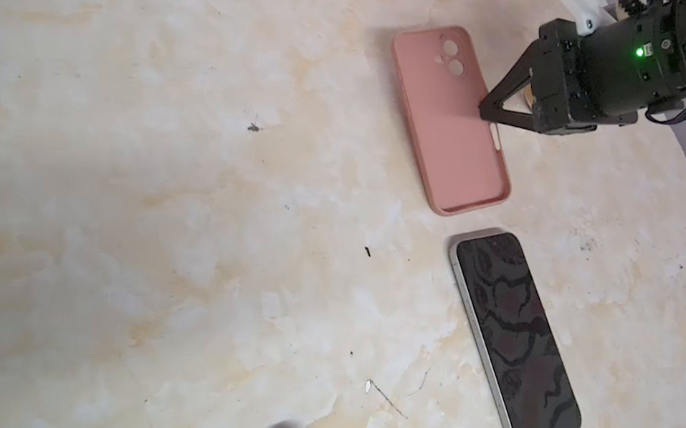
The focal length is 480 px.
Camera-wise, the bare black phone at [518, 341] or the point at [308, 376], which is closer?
It looks like the point at [308, 376] is nearer.
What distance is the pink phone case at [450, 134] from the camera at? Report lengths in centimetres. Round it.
Around 41 centimeters.
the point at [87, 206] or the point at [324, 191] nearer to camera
The point at [87, 206], it seems.
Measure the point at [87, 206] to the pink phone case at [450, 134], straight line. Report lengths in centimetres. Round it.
Approximately 28 centimeters.
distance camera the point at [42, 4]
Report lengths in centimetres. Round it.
The point at [42, 4] sits about 30 centimeters away.
